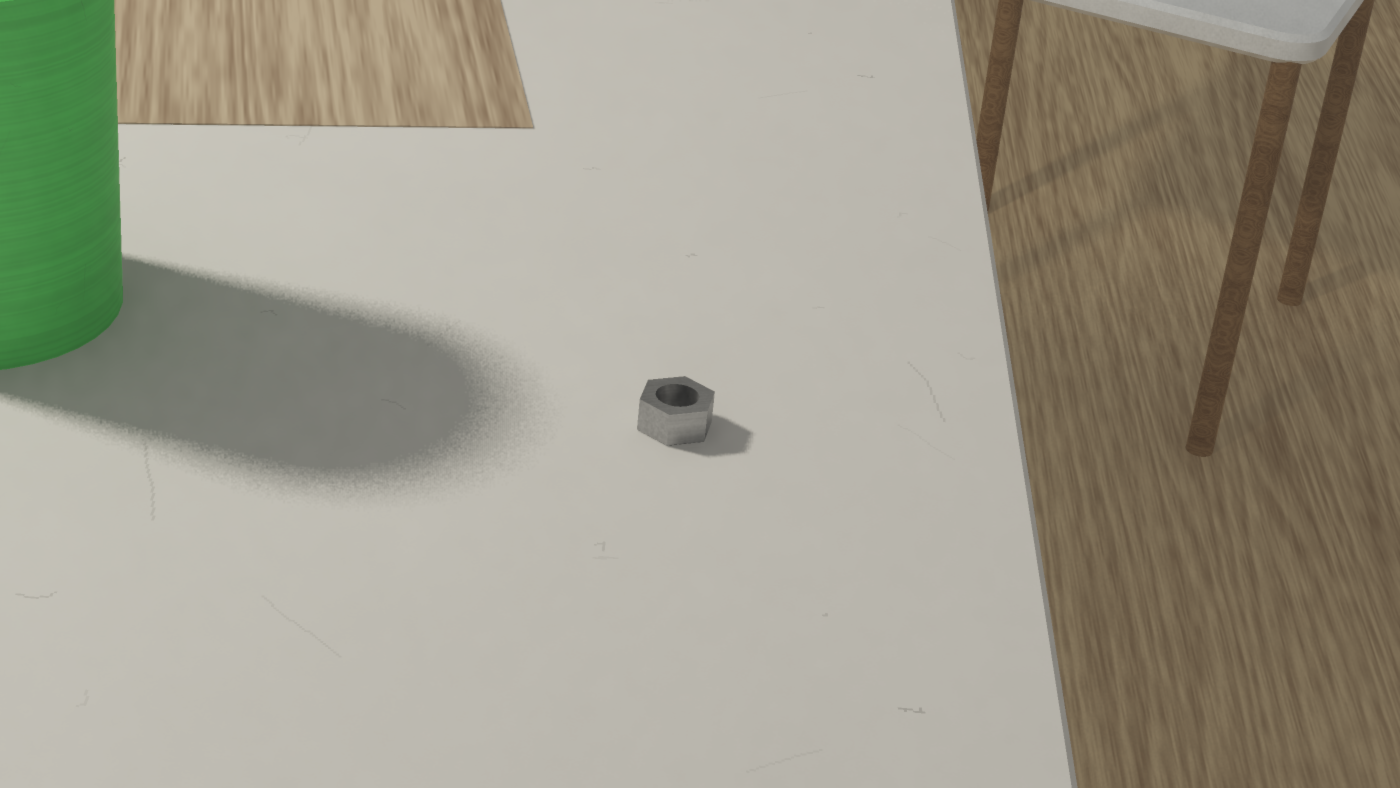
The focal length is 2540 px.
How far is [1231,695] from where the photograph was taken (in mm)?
2225

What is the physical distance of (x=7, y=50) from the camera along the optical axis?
65.9 centimetres

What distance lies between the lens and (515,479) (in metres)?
0.680

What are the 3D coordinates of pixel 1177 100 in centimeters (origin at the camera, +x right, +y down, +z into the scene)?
(63.0, -38.7, 334.8)

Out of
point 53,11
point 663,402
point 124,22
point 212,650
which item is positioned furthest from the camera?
point 124,22

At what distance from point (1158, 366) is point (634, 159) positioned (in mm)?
1937

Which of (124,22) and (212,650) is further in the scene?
(124,22)

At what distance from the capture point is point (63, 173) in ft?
2.256

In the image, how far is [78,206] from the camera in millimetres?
697

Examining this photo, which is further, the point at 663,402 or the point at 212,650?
the point at 663,402

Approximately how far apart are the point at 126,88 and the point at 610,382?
242mm

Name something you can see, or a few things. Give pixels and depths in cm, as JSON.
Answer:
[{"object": "nut", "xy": [675, 410], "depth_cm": 69.8}]

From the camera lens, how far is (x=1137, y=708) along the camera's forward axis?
219.6 cm

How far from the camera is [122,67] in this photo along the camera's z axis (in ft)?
2.891

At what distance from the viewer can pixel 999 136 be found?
294.8 centimetres

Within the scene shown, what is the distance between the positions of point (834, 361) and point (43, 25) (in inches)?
9.64

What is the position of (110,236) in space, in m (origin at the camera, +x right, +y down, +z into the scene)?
(-0.167, -0.045, 0.718)

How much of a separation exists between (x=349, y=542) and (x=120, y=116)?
0.260 metres
